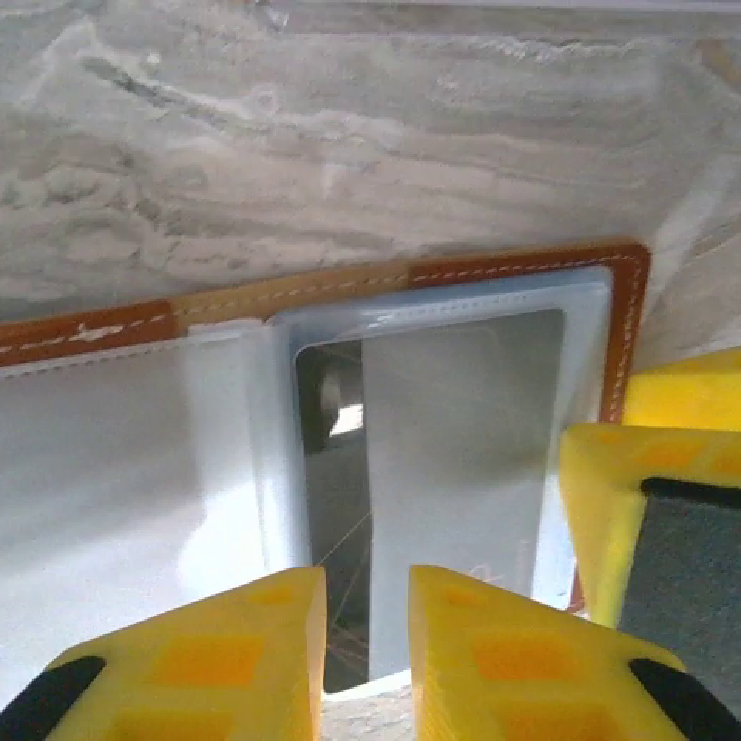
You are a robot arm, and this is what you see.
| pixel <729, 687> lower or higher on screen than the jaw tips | Lower. |
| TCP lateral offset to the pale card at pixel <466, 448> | 0.8 inches right. |
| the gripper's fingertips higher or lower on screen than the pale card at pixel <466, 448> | Lower. |
